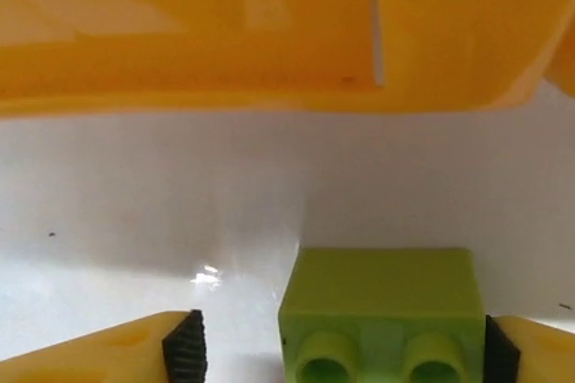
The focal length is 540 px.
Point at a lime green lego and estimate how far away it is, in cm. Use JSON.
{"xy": [382, 326], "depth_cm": 8.1}
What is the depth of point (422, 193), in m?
0.094
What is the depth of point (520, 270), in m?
0.097
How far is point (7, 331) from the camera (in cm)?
11.7
